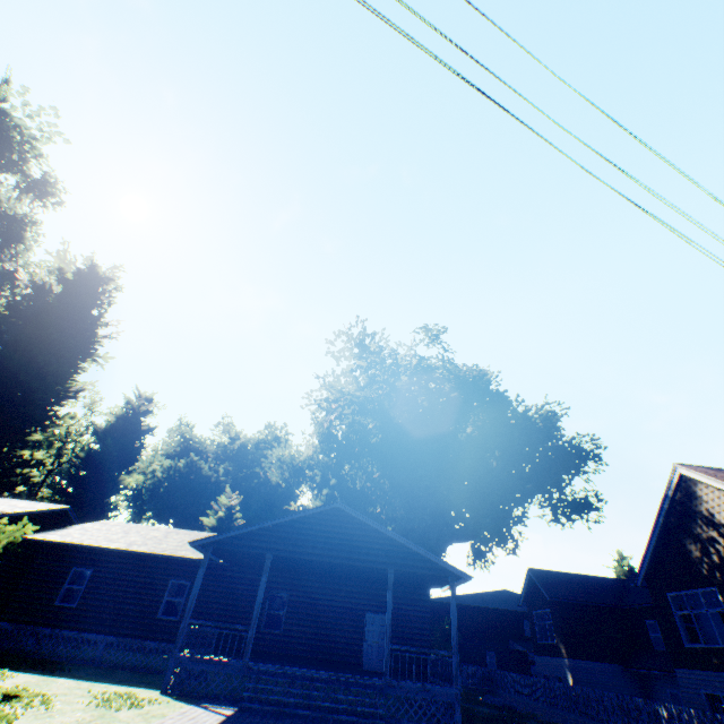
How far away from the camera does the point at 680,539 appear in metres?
17.3

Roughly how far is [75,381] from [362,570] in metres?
13.5

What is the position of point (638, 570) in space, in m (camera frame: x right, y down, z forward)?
(14.43, 10.89, 18.89)

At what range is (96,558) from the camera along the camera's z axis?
1864 cm

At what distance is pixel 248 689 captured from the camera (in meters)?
11.7

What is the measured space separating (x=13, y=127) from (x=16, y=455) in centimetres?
4178

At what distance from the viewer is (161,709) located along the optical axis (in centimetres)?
1008

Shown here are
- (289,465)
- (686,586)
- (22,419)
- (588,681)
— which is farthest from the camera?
(289,465)

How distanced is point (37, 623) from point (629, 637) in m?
35.8

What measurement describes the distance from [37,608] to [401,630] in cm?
1741

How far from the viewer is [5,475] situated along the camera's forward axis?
10.8 meters

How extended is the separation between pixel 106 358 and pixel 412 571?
14.8m

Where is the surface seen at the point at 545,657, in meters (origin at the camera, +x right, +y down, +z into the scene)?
(13.77, 22.15, 27.11)

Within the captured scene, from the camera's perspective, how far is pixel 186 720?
30.5 ft

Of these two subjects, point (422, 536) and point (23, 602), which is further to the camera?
point (422, 536)

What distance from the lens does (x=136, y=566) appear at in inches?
730

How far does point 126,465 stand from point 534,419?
150 ft

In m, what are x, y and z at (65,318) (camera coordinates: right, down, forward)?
(-10.54, -1.55, 12.84)

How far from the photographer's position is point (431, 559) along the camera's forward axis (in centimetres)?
1455

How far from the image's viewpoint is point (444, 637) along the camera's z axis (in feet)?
132

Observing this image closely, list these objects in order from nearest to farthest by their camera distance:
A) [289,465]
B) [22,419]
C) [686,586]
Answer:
[22,419] → [686,586] → [289,465]

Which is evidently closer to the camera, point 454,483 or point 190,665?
point 190,665

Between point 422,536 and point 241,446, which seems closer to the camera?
point 422,536
